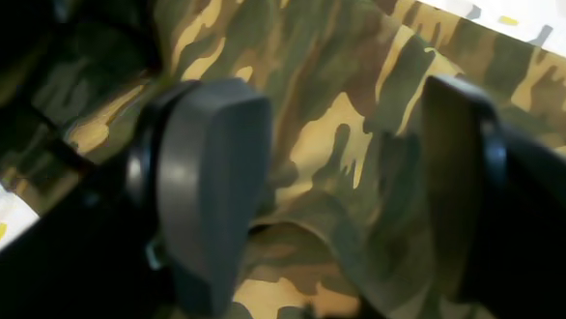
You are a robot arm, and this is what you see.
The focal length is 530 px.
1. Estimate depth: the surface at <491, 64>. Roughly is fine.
23 cm
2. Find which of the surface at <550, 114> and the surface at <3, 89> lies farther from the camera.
The surface at <3, 89>
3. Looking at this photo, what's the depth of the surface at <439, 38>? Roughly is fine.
24 cm
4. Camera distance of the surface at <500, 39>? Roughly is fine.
23 cm
